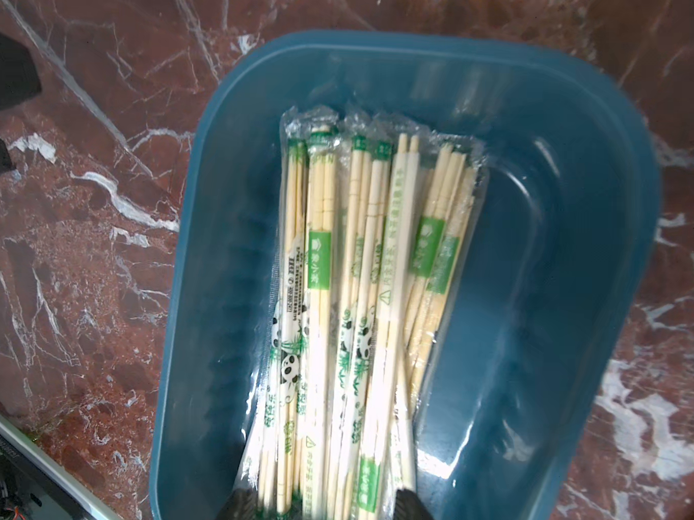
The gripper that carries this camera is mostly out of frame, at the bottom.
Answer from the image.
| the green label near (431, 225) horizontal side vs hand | right |
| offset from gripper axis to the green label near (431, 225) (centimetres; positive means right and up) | [5.2, 4.6] |
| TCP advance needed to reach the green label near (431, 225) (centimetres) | 10.4 |
